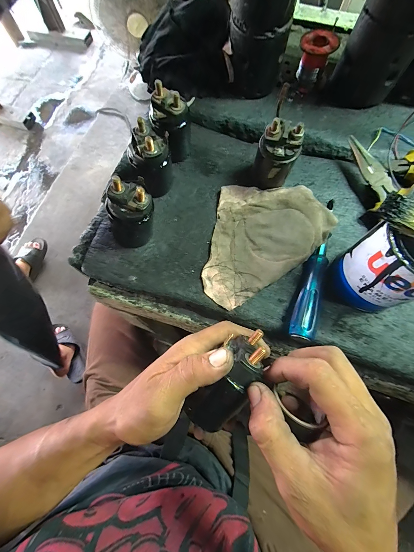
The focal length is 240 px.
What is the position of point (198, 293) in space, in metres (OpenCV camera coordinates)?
(-0.011, 0.022, 0.297)

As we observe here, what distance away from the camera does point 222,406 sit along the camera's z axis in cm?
20.9

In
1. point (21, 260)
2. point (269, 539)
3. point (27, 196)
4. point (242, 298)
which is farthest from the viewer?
point (27, 196)

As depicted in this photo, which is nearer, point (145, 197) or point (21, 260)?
point (145, 197)

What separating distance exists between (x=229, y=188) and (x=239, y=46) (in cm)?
18.6

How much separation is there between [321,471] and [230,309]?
16.7 centimetres

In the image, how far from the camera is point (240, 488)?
15.26 inches

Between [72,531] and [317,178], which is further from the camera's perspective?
[317,178]

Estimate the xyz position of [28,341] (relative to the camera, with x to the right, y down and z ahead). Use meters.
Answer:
(-0.561, 0.206, 0.766)

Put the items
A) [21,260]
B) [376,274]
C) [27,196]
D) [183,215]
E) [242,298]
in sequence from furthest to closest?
[27,196] → [21,260] → [183,215] → [242,298] → [376,274]

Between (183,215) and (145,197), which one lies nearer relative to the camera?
(145,197)

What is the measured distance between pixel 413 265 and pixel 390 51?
0.30m

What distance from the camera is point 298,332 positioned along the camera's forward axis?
26.1cm

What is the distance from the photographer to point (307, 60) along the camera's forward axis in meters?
0.36

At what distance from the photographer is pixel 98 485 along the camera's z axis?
1.084 feet

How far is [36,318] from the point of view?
0.75m

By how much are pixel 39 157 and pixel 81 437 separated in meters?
2.22

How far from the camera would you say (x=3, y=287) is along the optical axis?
2.076 feet

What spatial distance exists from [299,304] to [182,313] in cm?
14.1

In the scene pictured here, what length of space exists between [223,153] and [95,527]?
467 mm

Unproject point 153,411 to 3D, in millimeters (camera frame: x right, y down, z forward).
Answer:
(-38, 97, 175)

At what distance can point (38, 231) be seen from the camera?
137.4cm

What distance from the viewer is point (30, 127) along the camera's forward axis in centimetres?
190.2
